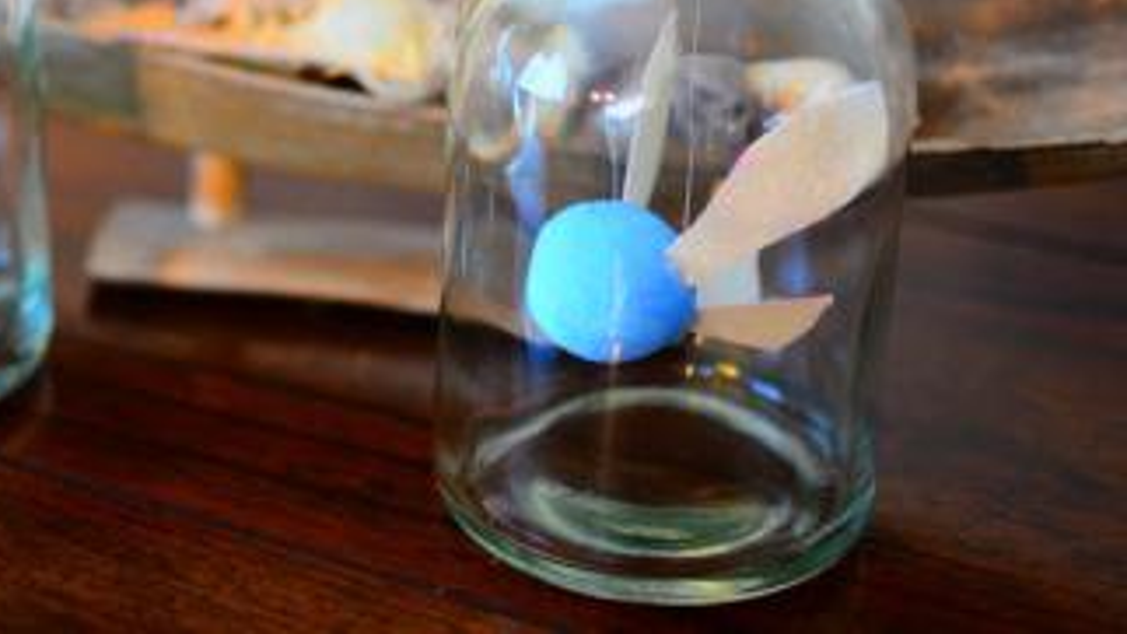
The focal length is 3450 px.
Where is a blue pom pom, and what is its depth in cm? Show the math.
Pixel: (607, 281)
Endpoints: (544, 222), (673, 341)
Span in pixels = √((673 - 544)² + (341 - 222)²) = 176 px
True span ≈ 2.2 cm
Distance = focal length × true span / span in pixels = 3450 × 2.2 / 176 = 43.1 cm
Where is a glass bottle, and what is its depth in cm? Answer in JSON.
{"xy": [673, 190], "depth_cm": 45.5}
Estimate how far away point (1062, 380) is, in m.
0.48
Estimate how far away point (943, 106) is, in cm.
47.7
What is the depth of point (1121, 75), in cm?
46.5
